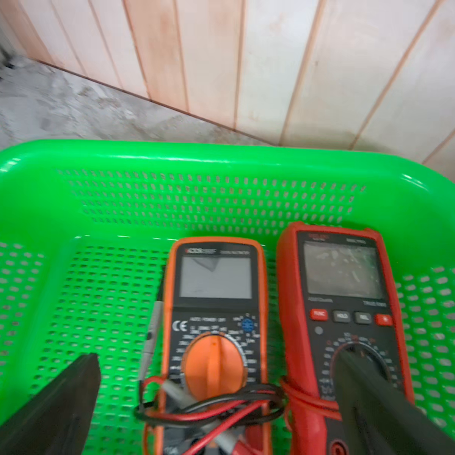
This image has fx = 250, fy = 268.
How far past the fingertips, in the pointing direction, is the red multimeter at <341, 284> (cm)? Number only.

8.4

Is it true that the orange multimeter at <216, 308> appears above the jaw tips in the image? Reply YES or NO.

YES

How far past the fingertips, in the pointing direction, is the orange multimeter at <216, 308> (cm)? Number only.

8.3

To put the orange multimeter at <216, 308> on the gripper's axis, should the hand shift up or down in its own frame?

down

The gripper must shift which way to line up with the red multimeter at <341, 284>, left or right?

right

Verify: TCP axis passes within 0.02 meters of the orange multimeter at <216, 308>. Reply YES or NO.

NO

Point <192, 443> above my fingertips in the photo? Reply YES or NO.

NO

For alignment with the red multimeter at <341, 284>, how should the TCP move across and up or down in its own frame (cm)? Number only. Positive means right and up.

[8.6, -3.0]

